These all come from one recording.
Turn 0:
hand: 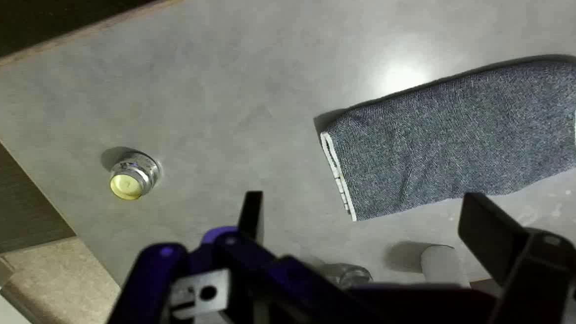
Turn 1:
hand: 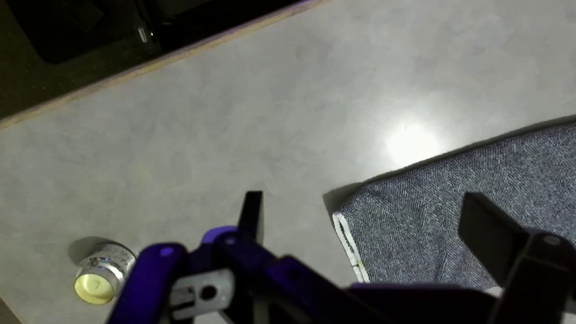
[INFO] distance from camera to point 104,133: 50.8cm
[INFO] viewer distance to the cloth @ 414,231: 52.3cm
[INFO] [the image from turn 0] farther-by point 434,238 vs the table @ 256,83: 17.3cm
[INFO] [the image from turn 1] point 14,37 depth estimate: 125.9cm
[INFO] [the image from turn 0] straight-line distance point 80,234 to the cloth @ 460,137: 80.9cm
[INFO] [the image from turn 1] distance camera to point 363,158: 49.9cm
